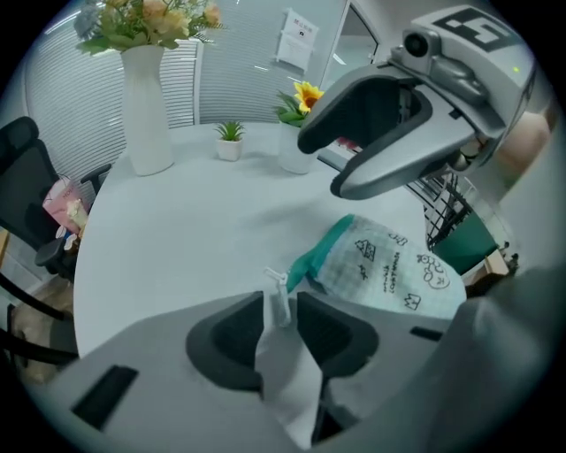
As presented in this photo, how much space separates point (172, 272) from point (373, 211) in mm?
347

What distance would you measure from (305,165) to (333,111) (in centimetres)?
19.8

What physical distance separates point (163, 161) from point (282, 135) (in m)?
0.245

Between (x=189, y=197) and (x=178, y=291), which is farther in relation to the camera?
(x=189, y=197)

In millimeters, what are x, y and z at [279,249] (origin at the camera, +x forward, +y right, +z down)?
(147, -3, 26)

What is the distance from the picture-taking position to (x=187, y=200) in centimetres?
16.7

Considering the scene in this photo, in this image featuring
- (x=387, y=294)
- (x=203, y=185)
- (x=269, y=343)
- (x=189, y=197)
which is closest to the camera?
(x=269, y=343)

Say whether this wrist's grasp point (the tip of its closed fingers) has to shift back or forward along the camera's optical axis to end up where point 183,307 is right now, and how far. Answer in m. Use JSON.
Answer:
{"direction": "back", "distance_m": 0.024}

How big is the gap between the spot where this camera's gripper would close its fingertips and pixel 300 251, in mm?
50

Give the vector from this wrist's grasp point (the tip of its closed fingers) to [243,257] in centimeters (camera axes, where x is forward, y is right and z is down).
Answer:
(2.2, -4.7, -2.2)

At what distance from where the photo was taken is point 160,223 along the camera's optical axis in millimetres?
132

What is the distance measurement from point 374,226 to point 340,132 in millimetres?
127

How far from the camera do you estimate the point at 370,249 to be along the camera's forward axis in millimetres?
137

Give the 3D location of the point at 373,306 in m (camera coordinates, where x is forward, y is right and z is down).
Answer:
(0.097, 0.084, 0.073)

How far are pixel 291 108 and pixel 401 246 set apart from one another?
0.256 meters

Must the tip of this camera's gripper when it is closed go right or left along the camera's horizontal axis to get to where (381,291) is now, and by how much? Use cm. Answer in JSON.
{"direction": "right", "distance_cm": 9.3}

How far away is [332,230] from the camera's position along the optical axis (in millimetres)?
162

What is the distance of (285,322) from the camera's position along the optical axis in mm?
93

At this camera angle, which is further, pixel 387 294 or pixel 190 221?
pixel 190 221

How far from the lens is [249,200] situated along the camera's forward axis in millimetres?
194

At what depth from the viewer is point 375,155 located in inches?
2.10

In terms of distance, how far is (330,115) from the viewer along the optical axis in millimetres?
79

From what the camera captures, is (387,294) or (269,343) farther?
(387,294)

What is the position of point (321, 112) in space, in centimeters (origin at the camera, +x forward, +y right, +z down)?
(7.7, 2.9, -8.3)

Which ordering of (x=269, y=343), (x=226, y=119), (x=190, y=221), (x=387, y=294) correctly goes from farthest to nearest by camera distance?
(x=226, y=119) > (x=190, y=221) > (x=387, y=294) > (x=269, y=343)

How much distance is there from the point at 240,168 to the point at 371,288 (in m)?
0.289

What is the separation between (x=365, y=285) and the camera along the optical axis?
10.8cm
